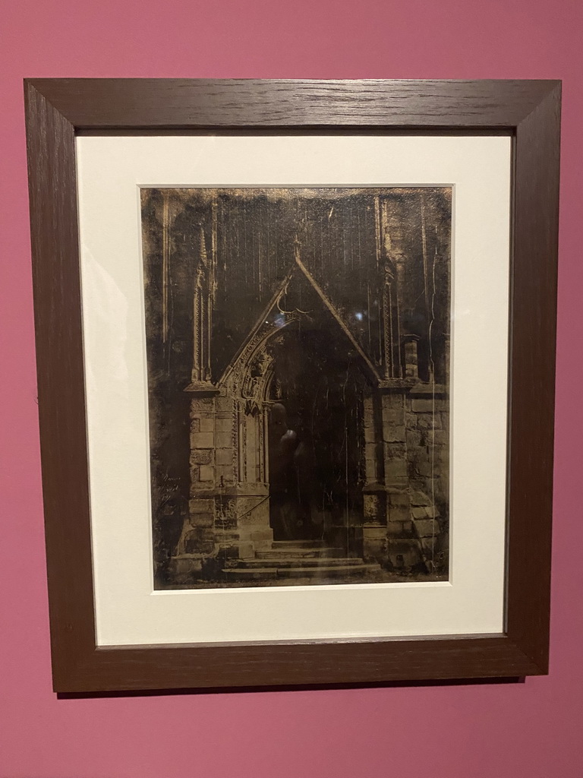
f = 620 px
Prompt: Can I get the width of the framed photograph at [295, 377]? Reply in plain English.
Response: It measures about 11.3 inches.

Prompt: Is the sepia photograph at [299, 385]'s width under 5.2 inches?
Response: no

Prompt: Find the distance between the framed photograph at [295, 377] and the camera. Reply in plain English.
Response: Maybe 13.6 inches.

